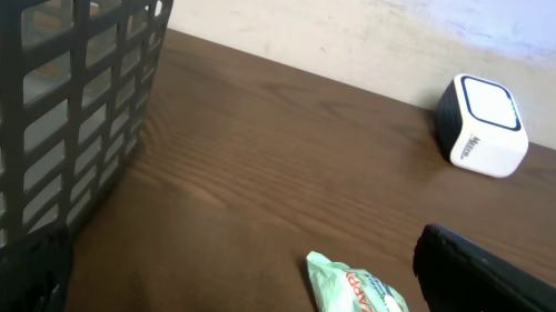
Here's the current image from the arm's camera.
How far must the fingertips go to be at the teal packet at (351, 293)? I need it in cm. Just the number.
18.1
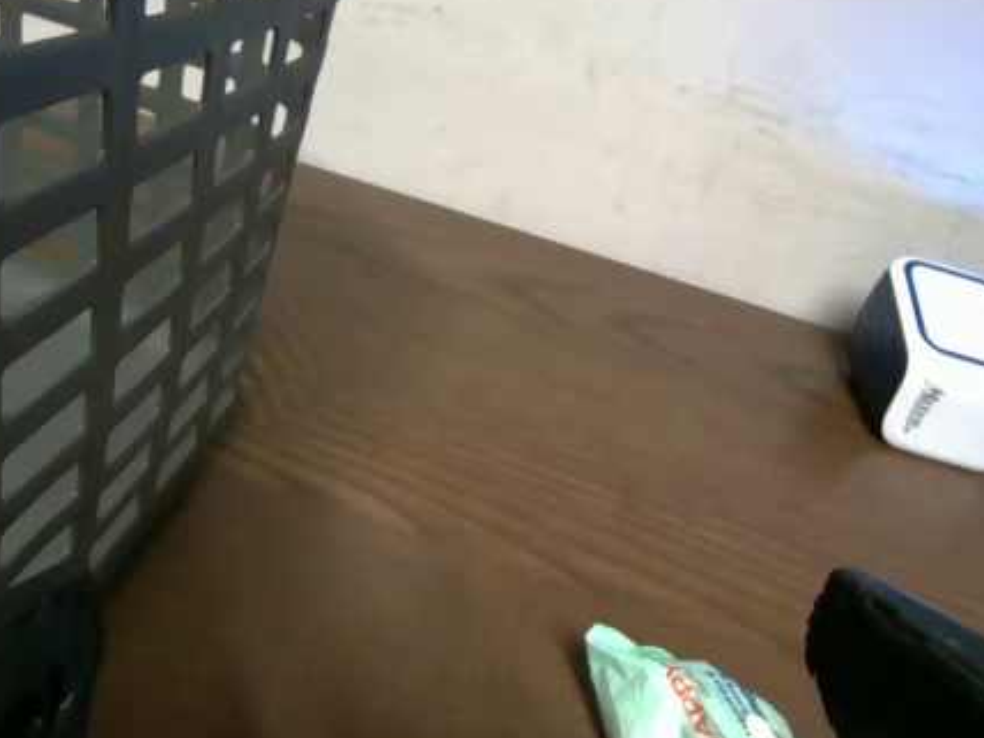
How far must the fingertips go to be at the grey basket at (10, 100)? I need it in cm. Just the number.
9.5
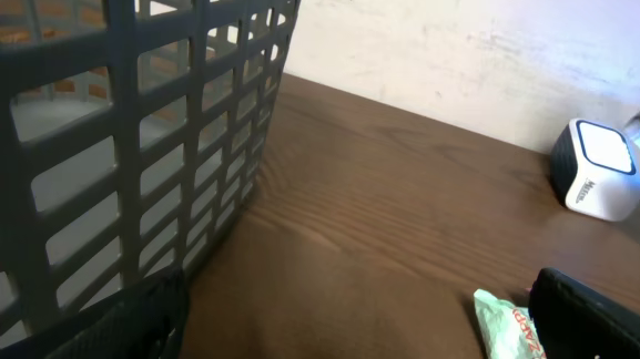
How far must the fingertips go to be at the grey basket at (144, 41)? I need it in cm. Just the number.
9.6
